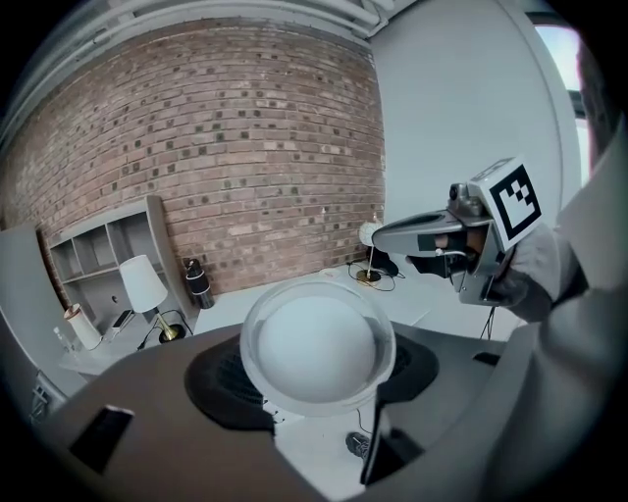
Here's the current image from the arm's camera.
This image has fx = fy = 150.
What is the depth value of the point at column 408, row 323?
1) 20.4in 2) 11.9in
1)
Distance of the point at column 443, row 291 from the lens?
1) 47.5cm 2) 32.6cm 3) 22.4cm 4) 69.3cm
4)
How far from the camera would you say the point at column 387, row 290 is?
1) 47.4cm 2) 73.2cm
2)
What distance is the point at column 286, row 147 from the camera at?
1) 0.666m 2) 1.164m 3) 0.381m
1)
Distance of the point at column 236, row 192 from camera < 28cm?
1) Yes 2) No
2)
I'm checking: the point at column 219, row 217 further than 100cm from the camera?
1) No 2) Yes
1)
